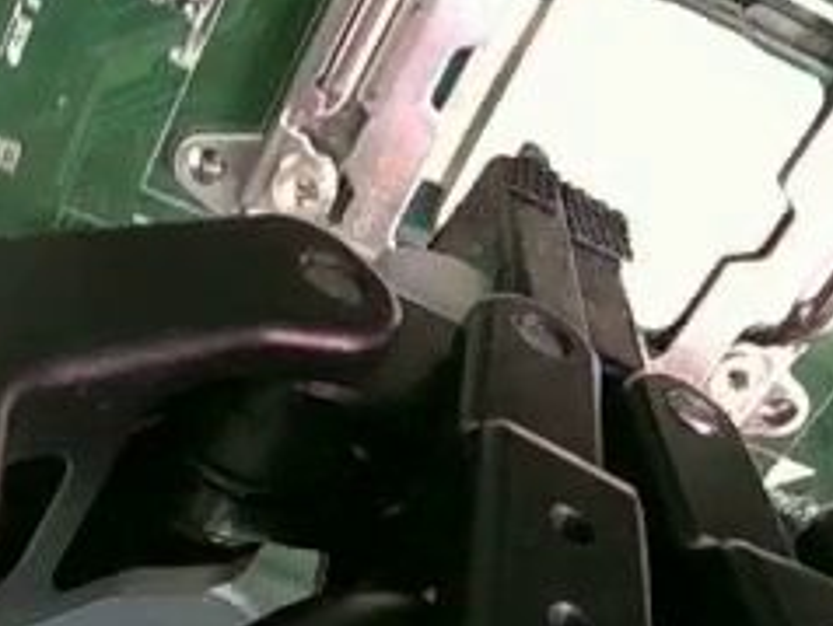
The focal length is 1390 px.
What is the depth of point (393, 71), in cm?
17.7
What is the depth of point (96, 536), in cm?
10.7
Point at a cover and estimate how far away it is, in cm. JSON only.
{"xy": [400, 12], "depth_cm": 17.4}
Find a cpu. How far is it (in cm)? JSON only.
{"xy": [680, 92], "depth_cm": 17.8}
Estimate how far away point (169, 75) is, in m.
0.185
